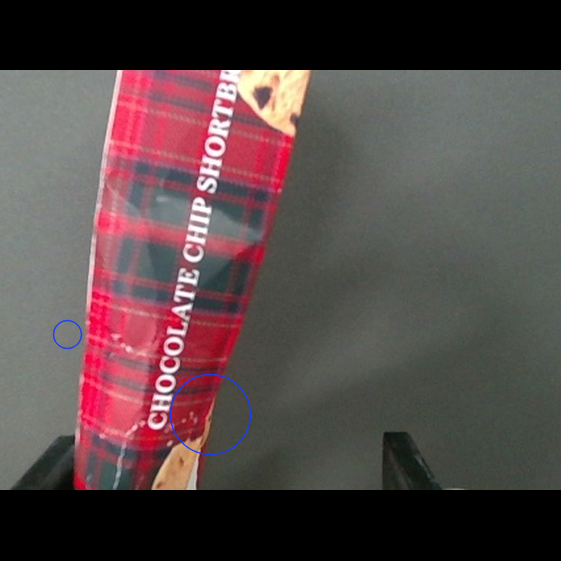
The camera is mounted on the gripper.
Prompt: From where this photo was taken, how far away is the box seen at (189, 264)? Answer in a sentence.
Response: The photo places the box seen at (189, 264) at a depth of 11.4cm.

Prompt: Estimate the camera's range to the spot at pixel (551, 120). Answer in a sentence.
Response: The estimated depth of the spot at pixel (551, 120) from the camera is 20.7cm.

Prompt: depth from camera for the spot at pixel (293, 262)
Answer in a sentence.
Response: The camera sees the spot at pixel (293, 262) at a depth of 19.9cm.

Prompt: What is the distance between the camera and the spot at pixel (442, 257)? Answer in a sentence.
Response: The estimated depth of the spot at pixel (442, 257) from the camera is 21.0cm.

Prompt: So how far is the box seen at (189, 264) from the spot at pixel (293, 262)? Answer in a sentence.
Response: The spot at pixel (293, 262) lies at a distance from the box seen at (189, 264) of about 8.9cm.

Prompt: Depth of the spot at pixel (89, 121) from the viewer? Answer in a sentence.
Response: The camera's distance to the spot at pixel (89, 121) comes out to 17.7cm.

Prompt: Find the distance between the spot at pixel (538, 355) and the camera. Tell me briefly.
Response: The spot at pixel (538, 355) sits 22.5cm from the camera.

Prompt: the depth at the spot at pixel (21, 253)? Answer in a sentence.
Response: The camera sees the spot at pixel (21, 253) at a depth of 18.1cm.

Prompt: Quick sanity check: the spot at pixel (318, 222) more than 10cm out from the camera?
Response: Yes

